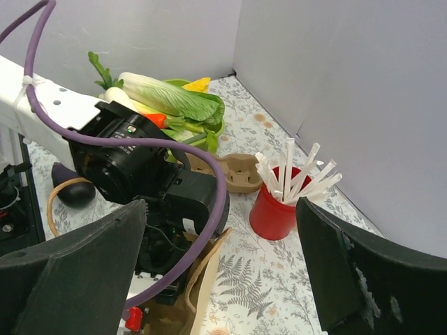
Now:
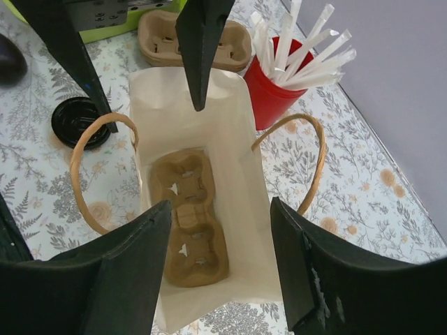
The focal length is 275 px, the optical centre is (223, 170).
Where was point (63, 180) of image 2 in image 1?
hidden
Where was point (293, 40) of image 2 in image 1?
[293, 168]
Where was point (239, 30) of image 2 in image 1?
[254, 161]
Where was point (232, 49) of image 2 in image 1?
[250, 174]
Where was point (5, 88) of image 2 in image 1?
[76, 209]
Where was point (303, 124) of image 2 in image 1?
hidden
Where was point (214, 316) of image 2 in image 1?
out of view
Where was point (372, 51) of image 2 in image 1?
[368, 170]
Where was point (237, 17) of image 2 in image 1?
[254, 150]
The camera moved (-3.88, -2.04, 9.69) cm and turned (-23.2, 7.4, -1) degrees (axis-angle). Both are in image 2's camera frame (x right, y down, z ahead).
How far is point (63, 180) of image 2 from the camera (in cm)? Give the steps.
Same point in image 1: hidden, so can't triangulate
Depth ≈ 45.2 cm
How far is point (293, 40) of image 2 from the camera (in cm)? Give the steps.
Same point in image 1: (293, 168)
Lens distortion: small
Without the rotation = (293, 168) rotated by (23.2, -7.4, 1) degrees = (261, 52)
Disparity in x = 261 - 293 = -32 px
Pixels from centre = 261 - 223 = 38 px
Depth = (focal length * move right - pixels from centre * move ahead) / disparity = (275 * (-3.88) - 38 * 9.69) / (-32) = (-1067 - 368.22) / (-32) = -1435.22 / (-32) = 44.9 cm
